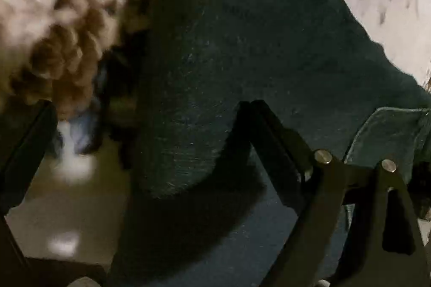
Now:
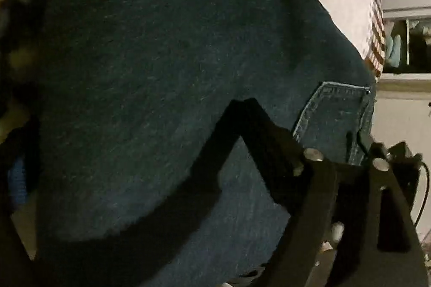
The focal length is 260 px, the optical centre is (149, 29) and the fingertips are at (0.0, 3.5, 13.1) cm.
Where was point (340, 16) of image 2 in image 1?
[402, 43]
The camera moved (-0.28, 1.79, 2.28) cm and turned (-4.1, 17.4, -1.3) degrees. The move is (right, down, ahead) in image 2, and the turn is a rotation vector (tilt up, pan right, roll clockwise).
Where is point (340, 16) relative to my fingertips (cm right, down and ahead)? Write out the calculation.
Match in image 1: (402, 43)
Lens distortion: too large to triangulate
Depth ≈ 20.8 cm
Right of the camera ≈ 19.0 cm
Down from the camera ≈ -1.2 cm
From the fingertips = (right, down, depth) − fingertips = (19.0, -1.2, 20.8) − (0.0, 3.5, 13.1) = (19.0, -4.7, 7.7) cm
Would the fingertips close on that exact spot? no
